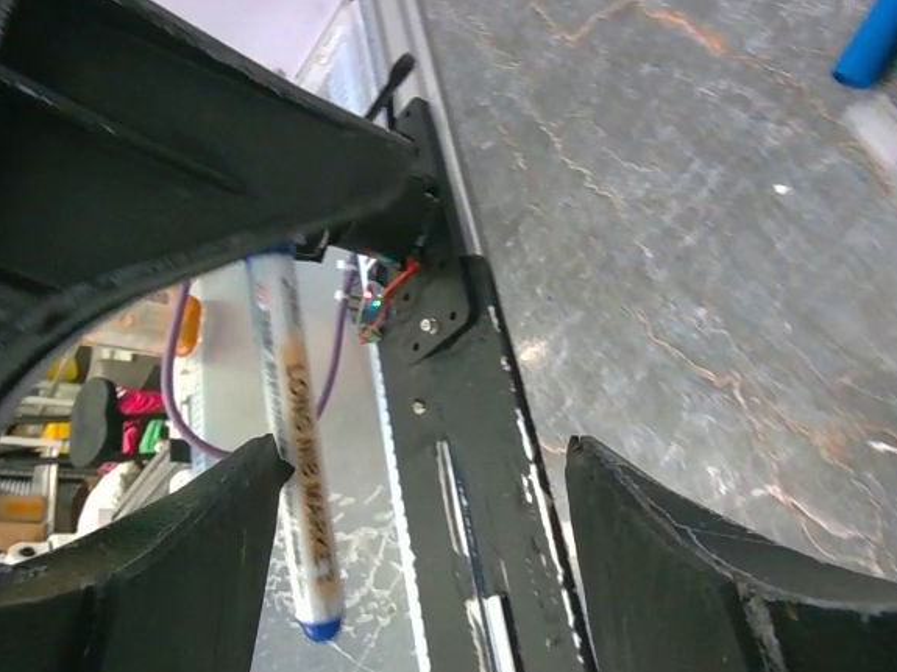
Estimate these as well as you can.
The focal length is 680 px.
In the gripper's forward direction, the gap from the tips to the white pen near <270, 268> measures 27 mm.
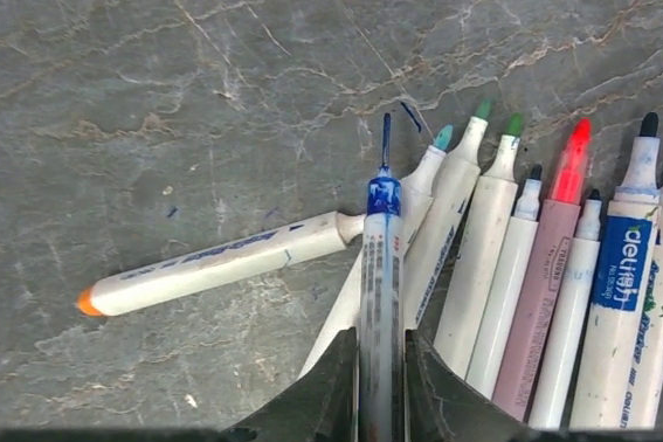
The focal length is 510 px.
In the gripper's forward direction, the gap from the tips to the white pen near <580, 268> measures 20 mm.
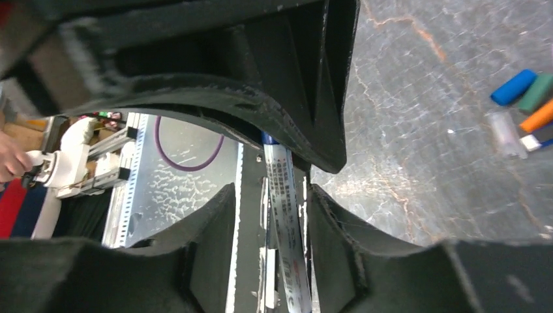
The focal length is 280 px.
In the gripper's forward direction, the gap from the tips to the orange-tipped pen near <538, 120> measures 85 mm.
